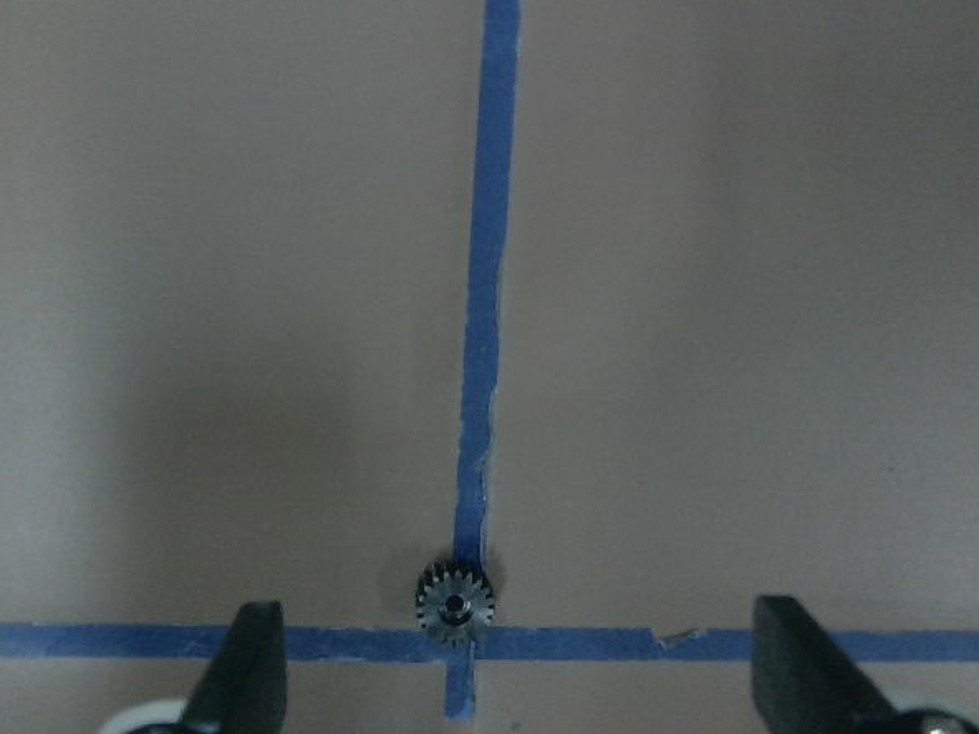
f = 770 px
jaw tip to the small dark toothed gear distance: 5.7 cm
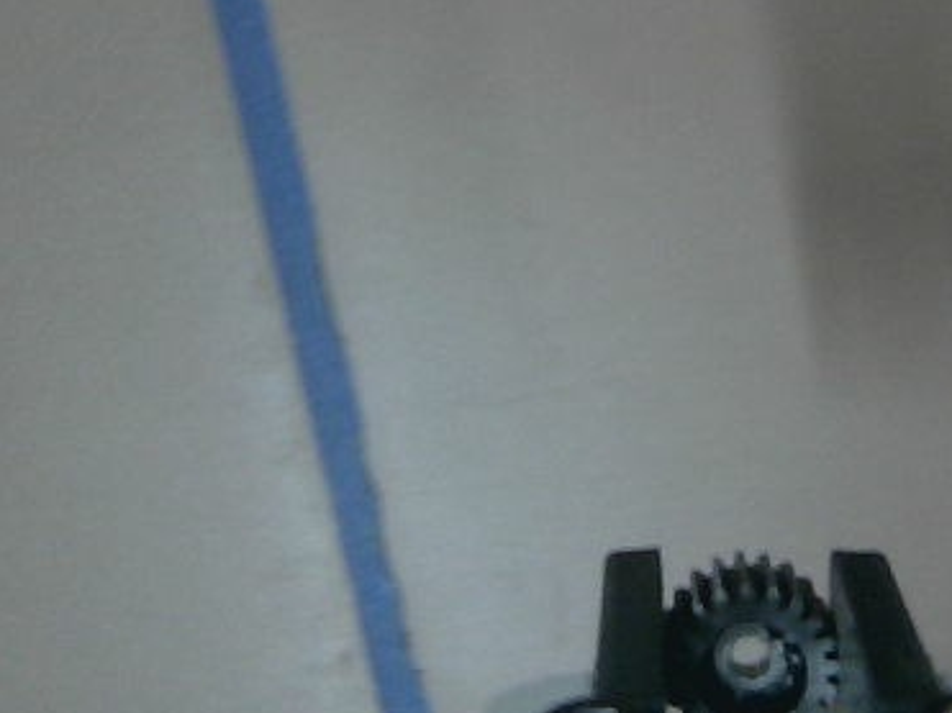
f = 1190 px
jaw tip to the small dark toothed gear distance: 2.0 cm
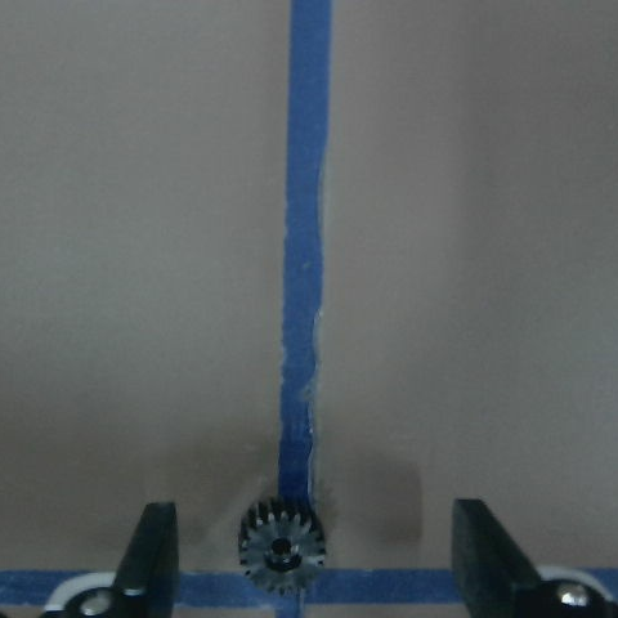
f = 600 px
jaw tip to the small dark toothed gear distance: 1.4 cm
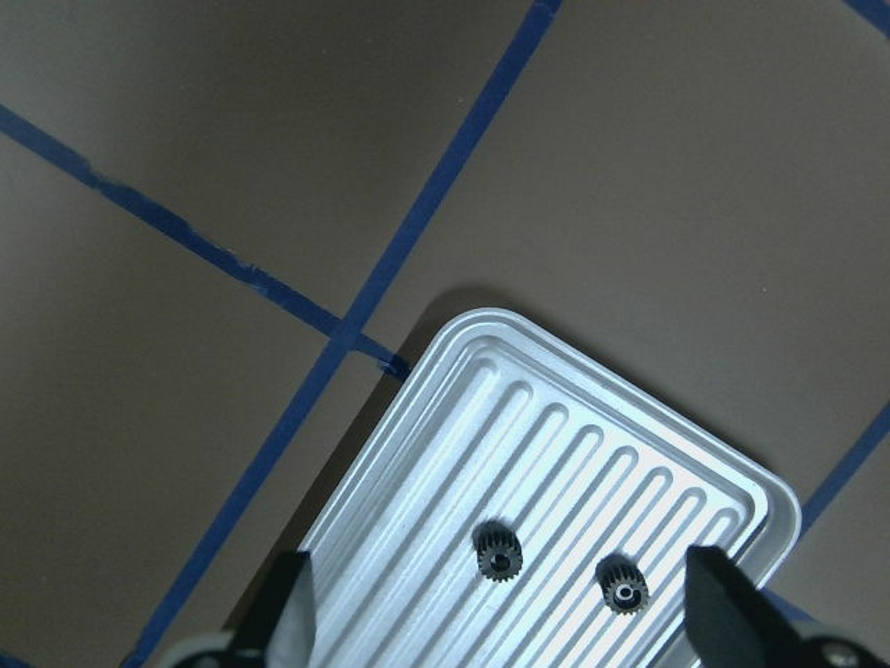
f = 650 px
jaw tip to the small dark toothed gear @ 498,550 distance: 15.4 cm
